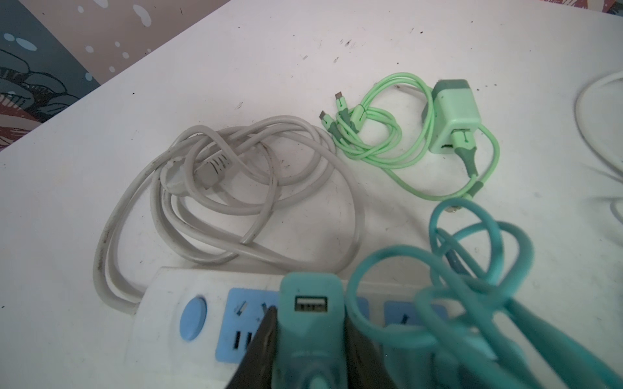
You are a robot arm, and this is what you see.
Which is farther away in this picture, point (x=362, y=163) or the white power strip at (x=158, y=303)?
A) the white power strip at (x=158, y=303)
B) point (x=362, y=163)
-> B)
How far away from the viewer does the green charger at (x=452, y=114) sit?
A) 8 cm
B) 17 cm
-> B)
how far apart the white power strip at (x=158, y=303) and the green charger at (x=452, y=114)
A) 23 cm
B) 11 cm
-> A)
is point (x=543, y=229) more distant from the lens than point (x=150, y=162)
A) No
B) Yes
-> A)
How much farther into the scene does point (x=73, y=55) lie than point (x=275, y=258)?
A) 28 cm
B) 13 cm
-> B)
I want to know how far point (x=147, y=92) is from the camera.
A) 27 cm
B) 18 cm
-> A)
How far does point (x=286, y=263) lie from the point of view of this shot?
A) 35 cm
B) 24 cm
C) 16 cm
D) 52 cm
-> C)
dist point (x=150, y=162) to point (x=147, y=92)?
A) 11 cm
B) 43 cm
C) 6 cm
D) 22 cm
-> A)
